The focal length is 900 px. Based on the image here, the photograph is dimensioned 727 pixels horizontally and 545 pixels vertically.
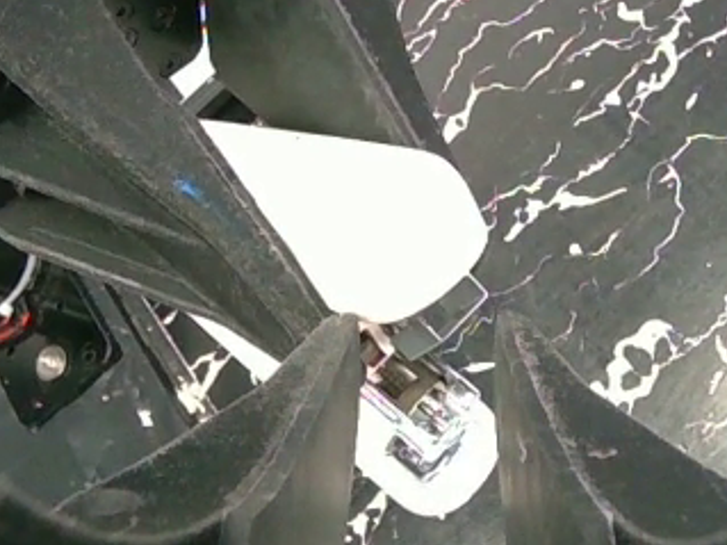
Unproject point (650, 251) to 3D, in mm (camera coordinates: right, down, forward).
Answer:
(138, -10, 421)

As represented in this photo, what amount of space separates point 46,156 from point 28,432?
0.413m

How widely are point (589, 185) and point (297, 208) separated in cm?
31.6

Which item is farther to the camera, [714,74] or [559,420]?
[714,74]

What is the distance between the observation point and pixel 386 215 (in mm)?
146

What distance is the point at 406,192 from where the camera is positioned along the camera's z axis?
0.478 feet

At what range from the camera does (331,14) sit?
150mm

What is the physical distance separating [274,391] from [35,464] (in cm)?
45.8

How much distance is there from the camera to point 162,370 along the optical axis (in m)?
0.508

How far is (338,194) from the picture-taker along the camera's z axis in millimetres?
150

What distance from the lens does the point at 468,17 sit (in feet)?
1.628

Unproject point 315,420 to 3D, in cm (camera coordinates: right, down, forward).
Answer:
(-0.5, 1.6, 10.0)

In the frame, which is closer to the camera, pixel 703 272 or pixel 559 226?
pixel 703 272

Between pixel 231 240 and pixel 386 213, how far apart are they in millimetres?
25

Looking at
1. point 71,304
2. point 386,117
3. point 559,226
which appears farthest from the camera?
point 71,304

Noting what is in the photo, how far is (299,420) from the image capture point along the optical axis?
9.9 cm

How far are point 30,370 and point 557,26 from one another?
35.8 centimetres

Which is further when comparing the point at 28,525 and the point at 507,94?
the point at 507,94

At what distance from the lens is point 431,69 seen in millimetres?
495

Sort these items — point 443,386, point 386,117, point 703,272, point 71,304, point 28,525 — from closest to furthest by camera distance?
point 28,525
point 386,117
point 443,386
point 703,272
point 71,304

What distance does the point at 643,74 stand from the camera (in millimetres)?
446

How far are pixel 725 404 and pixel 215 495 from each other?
359mm

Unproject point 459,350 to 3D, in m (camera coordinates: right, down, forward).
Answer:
(0.048, 0.038, 0.444)
